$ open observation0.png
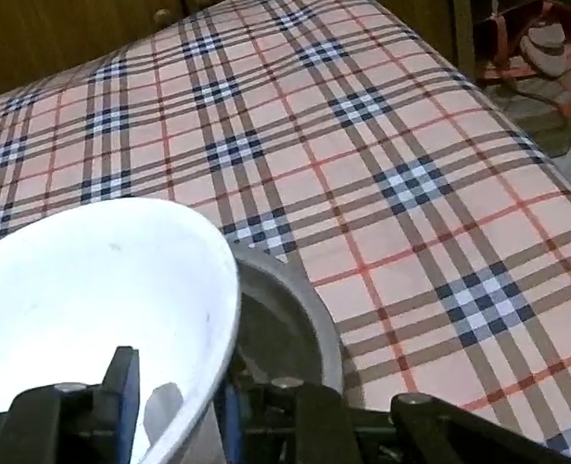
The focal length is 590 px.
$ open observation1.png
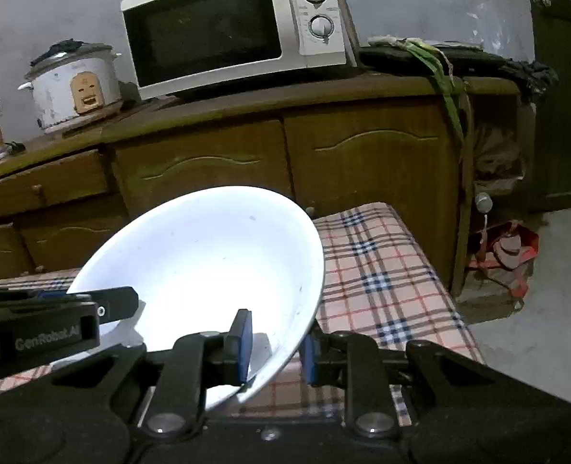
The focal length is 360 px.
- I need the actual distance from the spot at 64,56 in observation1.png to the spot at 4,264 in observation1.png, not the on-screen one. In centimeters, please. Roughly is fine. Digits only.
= 66
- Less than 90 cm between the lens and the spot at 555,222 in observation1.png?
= no
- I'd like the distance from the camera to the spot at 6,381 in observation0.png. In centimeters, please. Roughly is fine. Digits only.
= 19
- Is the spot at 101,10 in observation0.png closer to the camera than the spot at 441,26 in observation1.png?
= yes
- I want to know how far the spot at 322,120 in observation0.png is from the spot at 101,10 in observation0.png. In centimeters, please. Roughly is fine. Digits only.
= 44
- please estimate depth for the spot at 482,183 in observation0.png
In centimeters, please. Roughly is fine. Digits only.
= 35
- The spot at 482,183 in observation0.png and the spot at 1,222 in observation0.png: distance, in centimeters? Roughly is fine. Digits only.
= 36
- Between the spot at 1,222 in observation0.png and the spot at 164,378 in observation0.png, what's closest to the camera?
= spot at 164,378 in observation0.png
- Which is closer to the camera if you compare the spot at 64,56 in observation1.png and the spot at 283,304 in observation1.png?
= spot at 283,304 in observation1.png
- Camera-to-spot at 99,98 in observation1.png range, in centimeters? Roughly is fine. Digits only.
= 85
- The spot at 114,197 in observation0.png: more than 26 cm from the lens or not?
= yes
